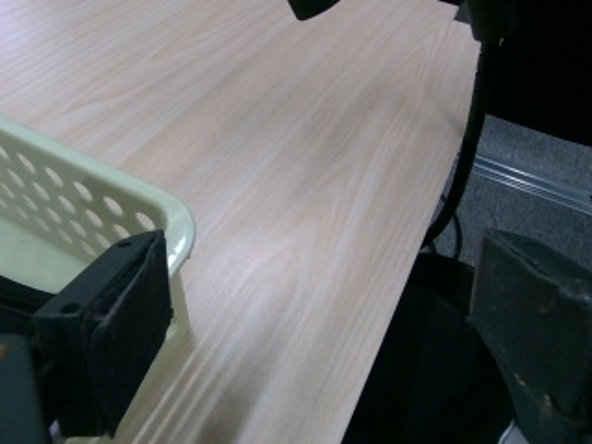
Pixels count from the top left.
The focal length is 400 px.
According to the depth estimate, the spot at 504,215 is 1199 millimetres from the camera.
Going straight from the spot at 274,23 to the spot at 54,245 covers 296 millimetres.
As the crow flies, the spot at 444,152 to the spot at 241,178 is 148 millimetres.
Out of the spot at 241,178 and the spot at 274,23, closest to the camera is the spot at 241,178.
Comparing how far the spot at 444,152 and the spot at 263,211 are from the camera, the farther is the spot at 444,152.
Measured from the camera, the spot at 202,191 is 248 millimetres away.
